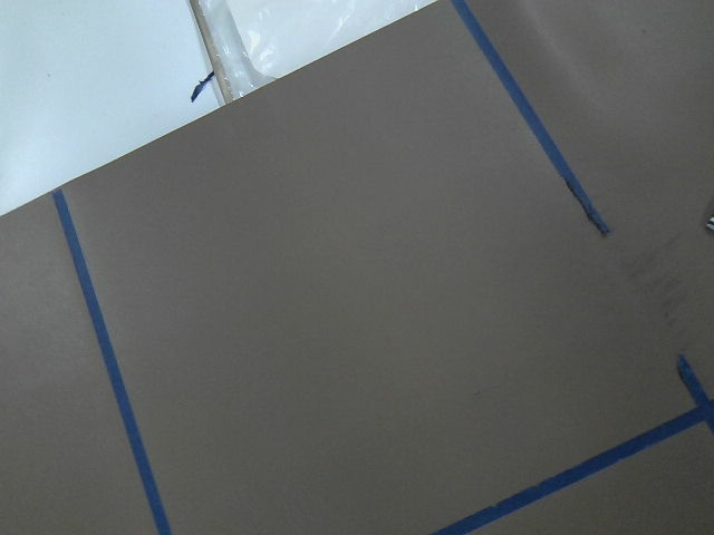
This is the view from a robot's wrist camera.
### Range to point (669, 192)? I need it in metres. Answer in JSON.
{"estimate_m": 0.408}

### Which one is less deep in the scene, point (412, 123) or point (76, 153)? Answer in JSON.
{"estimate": "point (412, 123)"}

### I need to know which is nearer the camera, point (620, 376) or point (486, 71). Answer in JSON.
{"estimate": "point (620, 376)"}

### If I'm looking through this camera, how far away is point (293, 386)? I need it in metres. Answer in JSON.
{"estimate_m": 0.412}

